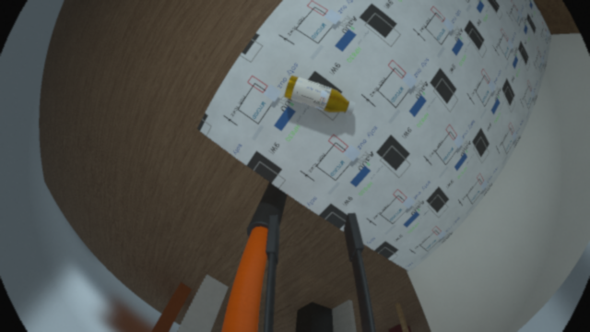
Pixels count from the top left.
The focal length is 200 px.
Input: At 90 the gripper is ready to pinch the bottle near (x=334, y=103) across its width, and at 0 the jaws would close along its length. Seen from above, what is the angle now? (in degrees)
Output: 20°.
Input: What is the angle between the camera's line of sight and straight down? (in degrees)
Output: 20°.
